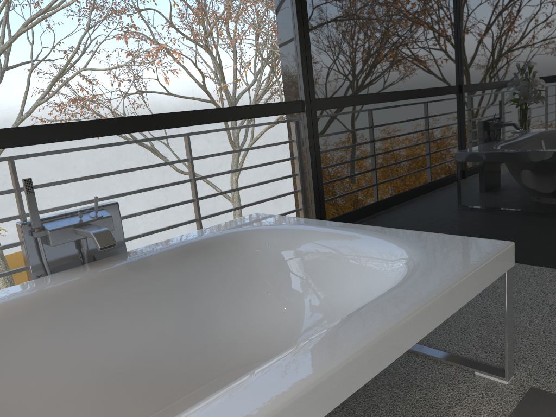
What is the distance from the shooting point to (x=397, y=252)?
1727 millimetres

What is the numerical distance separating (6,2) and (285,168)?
1050 cm

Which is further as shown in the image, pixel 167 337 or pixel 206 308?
pixel 206 308

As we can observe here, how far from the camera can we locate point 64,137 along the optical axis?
2437mm

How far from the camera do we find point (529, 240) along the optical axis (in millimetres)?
2750

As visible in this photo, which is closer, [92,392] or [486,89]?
[92,392]

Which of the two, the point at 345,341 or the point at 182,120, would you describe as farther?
the point at 182,120

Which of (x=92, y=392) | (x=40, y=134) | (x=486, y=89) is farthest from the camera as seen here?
(x=486, y=89)

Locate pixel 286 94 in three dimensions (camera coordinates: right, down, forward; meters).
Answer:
(0.14, -1.76, 7.74)

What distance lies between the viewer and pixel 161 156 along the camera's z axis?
17.4 m

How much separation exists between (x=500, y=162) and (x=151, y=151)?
1549 cm

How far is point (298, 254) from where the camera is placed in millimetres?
2107

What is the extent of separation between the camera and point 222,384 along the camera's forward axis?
184cm

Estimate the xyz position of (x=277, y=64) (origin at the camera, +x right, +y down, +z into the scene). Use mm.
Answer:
(-30, -5120, 17761)

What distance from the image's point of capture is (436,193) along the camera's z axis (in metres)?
3.10

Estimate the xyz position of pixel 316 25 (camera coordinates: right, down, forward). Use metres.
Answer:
(0.28, -1.29, 3.49)

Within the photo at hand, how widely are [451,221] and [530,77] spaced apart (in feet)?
3.15

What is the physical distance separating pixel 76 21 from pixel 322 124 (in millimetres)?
2259

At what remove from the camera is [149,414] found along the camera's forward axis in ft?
5.56

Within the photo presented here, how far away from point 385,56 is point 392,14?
26 centimetres

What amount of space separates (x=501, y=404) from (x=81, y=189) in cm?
338

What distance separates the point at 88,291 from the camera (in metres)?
1.77

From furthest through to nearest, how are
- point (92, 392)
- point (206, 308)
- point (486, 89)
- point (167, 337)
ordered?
point (486, 89), point (206, 308), point (167, 337), point (92, 392)
